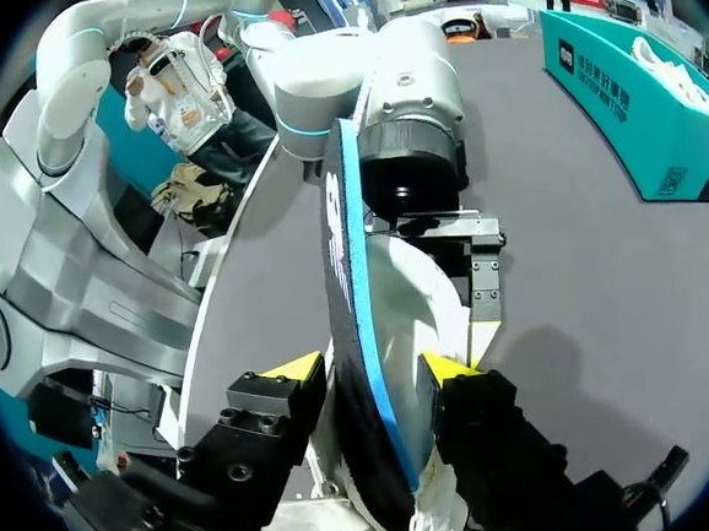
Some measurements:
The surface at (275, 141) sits 57.6 cm from the camera.
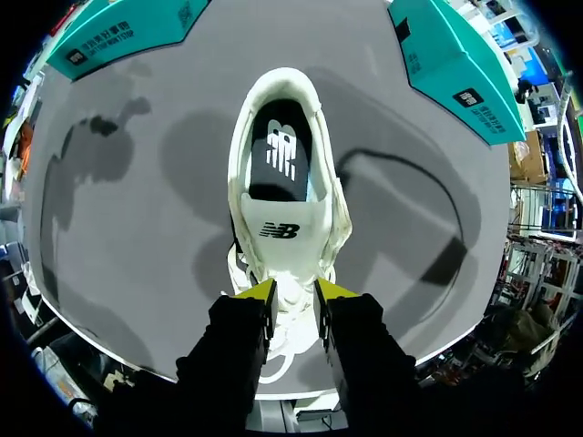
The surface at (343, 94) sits 23.2 cm from the camera.
